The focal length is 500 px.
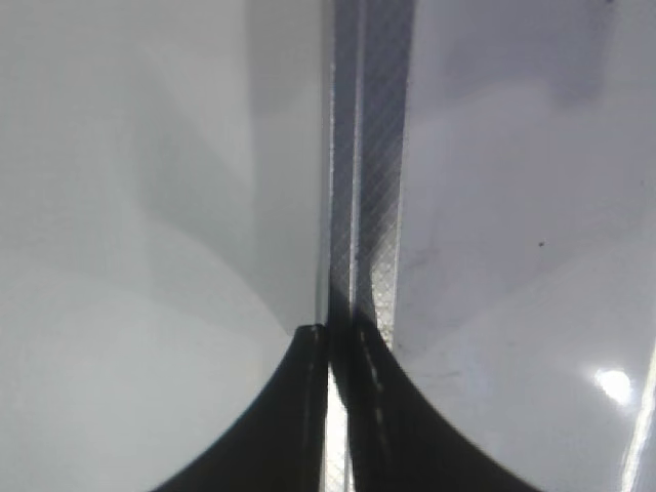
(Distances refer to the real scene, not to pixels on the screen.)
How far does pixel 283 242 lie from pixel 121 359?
50 mm

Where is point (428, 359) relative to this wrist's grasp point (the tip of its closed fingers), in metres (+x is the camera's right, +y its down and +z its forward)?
(0.023, -0.003, 0.006)

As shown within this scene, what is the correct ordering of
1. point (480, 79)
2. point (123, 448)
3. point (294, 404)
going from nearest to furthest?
point (294, 404) → point (480, 79) → point (123, 448)

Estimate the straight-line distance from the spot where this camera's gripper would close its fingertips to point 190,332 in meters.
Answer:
0.038

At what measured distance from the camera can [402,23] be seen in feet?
0.328

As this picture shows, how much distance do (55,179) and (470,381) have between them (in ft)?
0.358

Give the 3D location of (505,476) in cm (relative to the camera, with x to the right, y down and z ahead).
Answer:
(2.2, 3.1, 6.4)

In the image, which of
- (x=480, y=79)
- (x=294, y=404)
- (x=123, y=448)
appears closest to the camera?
(x=294, y=404)

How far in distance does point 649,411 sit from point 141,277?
13.8 centimetres

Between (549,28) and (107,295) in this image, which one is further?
(107,295)

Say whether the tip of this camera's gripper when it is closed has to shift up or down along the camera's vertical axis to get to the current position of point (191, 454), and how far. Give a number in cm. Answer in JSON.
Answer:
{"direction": "down", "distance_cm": 2.6}

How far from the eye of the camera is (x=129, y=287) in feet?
0.394

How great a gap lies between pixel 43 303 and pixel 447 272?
0.095m

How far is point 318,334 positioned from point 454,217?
4.0cm

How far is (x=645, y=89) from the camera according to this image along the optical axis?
4.29 inches

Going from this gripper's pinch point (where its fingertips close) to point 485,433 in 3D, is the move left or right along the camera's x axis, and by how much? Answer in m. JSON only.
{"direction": "right", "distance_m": 0.040}

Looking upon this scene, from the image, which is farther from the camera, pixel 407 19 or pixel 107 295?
pixel 107 295

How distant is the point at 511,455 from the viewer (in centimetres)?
14.0

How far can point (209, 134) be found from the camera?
4.35 inches

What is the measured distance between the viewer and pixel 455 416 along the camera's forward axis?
0.441 feet

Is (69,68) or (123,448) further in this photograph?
(123,448)

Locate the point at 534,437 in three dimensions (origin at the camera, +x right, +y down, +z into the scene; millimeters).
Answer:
(55, 56, 137)

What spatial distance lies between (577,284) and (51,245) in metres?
0.123

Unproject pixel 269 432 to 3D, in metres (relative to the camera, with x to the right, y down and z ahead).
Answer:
(-0.009, 0.030, 0.074)

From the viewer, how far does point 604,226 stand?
118 mm

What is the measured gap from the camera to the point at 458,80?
0.103 meters

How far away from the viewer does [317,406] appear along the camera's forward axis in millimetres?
84
